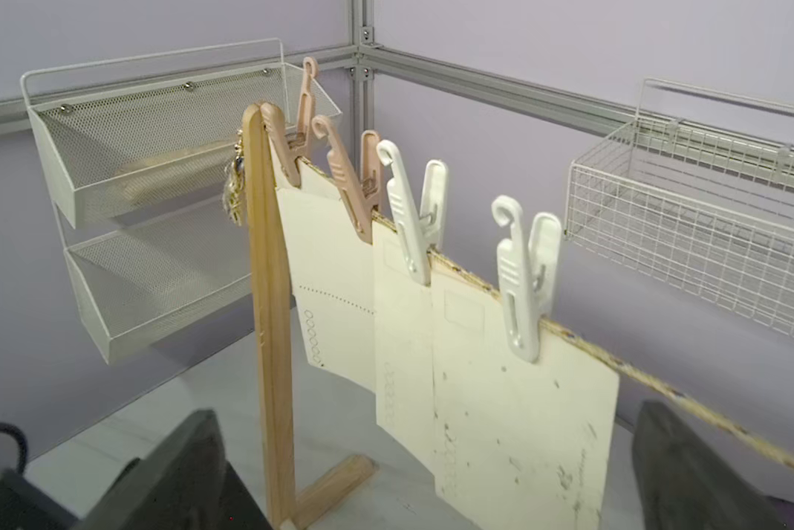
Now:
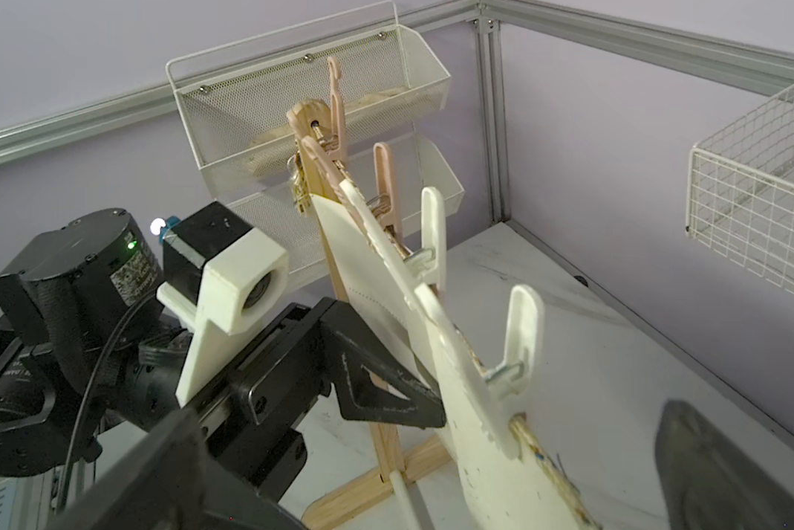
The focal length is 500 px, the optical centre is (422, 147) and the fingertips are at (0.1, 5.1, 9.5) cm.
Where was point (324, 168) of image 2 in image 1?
[283, 167]
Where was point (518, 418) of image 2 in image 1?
[543, 318]
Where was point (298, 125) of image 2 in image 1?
[248, 127]
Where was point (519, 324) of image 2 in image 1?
[535, 239]
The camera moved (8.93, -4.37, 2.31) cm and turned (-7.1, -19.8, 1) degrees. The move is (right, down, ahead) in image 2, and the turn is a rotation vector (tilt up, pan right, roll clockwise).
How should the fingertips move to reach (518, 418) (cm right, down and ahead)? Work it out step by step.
Match in image 1: (543, 318)
Lens distortion: small
Without the rotation = (543, 318) rotated by (7.1, 19.8, -1) degrees = (746, 268)
Shift in x = 746 - 518 = 228 px
Pixels from centre = 746 - 422 = 324 px
Depth = (focal length * move right - pixels from centre * move ahead) / shift = (500 * 8.93 - 324 * 2.31) / 228 = (4465 - 748.44) / 228 = 3716.56 / 228 = 16.3 cm
Right of the camera ≈ 3.1 cm
Down from the camera ≈ 8.3 cm
From the fingertips = (right, down, depth) - fingertips = (3.1, 8.3, 16.3) - (0.1, 5.1, 9.5) = (3.0, 3.2, 6.8) cm
Would closing now pinch that exact spot? no
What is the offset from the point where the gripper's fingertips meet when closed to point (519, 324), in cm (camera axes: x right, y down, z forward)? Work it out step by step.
Match in image 1: (535, 239)
Lens distortion: small
Without the rotation = (535, 239) rotated by (7.1, 19.8, -1) degrees = (739, 181)
Shift in x = 739 - 519 = 220 px
Pixels from centre = 739 - 422 = 317 px
Depth = (focal length * move right - pixels from centre * move ahead) / shift = (500 * 8.93 - 317 * 2.31) / 220 = (4465 - 732.27) / 220 = 3732.73 / 220 = 17.0 cm
Right of the camera ≈ 3.3 cm
Down from the camera ≈ 5.6 cm
From the fingertips = (right, down, depth) - fingertips = (3.3, 5.6, 17.0) - (0.1, 5.1, 9.5) = (3.2, 0.5, 7.5) cm
Would closing now pinch that exact spot? no
